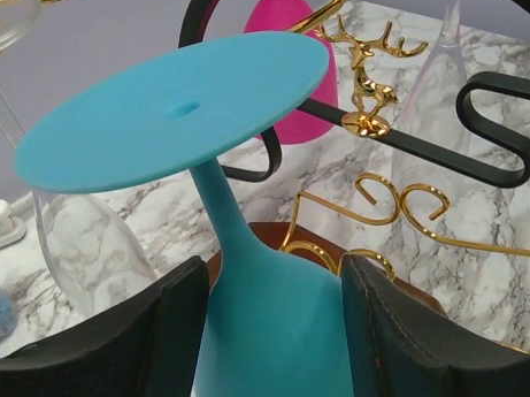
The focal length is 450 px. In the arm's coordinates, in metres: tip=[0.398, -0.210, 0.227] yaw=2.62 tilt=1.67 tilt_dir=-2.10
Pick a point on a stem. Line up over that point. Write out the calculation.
Stem: at (235, 233)
Going straight down, the gripper lands at: (274, 265)
Error right in the image ≈ -0.008 m
Error up in the image ≈ -0.009 m (measured in the arm's xy plane; from this camera angle, the point appears above the landing spot)
Image right, in the arm's axes = (cos(yaw), sin(yaw)) = (cos(2.62), sin(2.62)) = (-0.867, 0.498)
Image up, in the arm's axes = (-sin(yaw), cos(yaw)) = (-0.498, -0.867)
Move = error right × image right + error up × image up = -0.008 × (-0.867, 0.498) + (-0.009) × (-0.498, -0.867) = (0.011, 0.004) m
Goal = tip + move = (0.398, -0.210) + (0.011, 0.004) = (0.409, -0.206) m
Length of the move = √(0.011² + 0.004²) = 0.012 m
Lined up before moving (within 0.02 m)? 0.012 < 0.02, so yes
